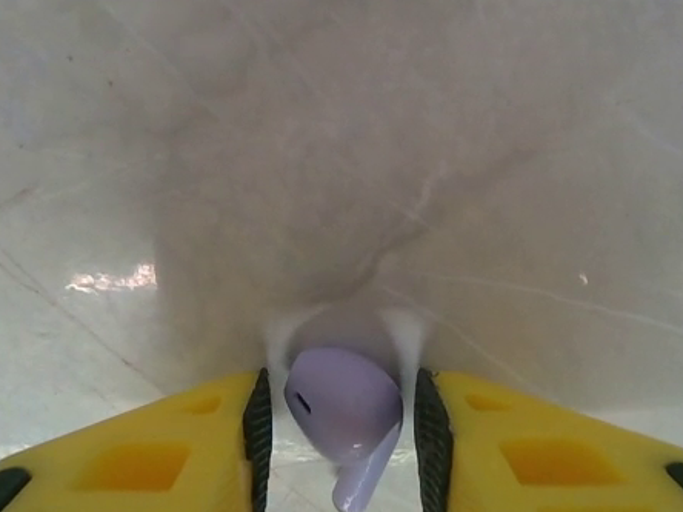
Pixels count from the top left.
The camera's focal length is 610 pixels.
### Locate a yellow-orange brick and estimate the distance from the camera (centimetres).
not in frame

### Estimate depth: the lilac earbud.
9 cm

